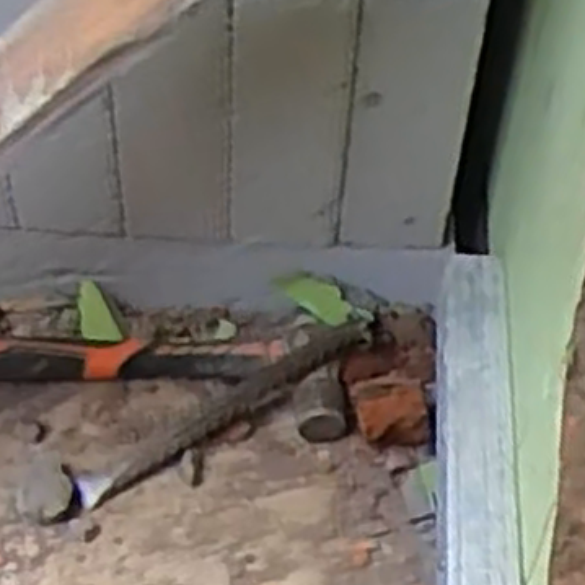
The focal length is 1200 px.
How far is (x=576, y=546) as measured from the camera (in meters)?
0.503

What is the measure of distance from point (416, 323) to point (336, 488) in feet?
0.450

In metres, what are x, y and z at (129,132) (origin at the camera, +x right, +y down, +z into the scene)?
(-0.101, -0.098, 0.756)

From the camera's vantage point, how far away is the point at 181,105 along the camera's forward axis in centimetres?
73.3

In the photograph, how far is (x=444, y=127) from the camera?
0.748m

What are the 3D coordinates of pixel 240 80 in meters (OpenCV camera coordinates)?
(-0.031, -0.124, 0.722)

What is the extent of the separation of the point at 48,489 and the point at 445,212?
1.030ft

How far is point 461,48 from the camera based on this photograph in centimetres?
71.2

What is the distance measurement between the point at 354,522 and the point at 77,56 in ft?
1.142

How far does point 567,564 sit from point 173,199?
1.293 ft

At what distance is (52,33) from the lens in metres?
0.605

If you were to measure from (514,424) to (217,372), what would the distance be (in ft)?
0.878

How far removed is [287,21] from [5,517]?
34.7 cm

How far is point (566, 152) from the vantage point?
572mm

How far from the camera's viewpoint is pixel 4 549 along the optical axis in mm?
733

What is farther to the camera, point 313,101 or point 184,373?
point 184,373

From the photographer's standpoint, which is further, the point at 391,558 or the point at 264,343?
the point at 264,343

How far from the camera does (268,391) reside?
80.4 cm

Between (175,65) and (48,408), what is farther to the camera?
(48,408)

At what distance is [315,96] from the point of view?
0.733 meters

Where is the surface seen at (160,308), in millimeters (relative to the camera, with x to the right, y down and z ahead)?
(-93, 12, 849)
